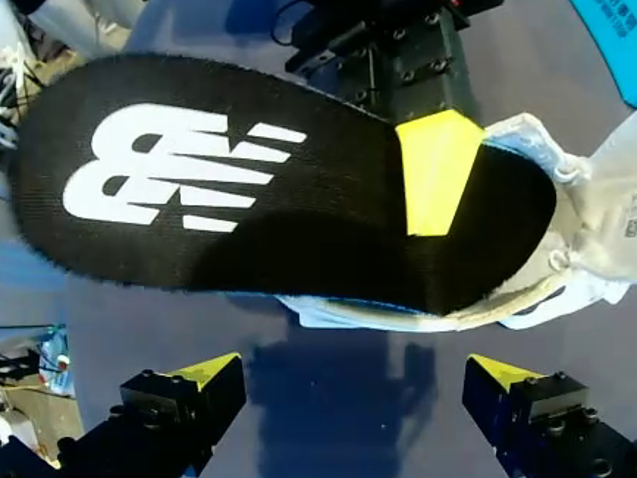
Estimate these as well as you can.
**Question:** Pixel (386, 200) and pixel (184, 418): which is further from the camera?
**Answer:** pixel (386, 200)

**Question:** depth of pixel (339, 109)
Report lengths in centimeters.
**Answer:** 8.0

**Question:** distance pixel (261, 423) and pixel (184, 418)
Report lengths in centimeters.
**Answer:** 16.4

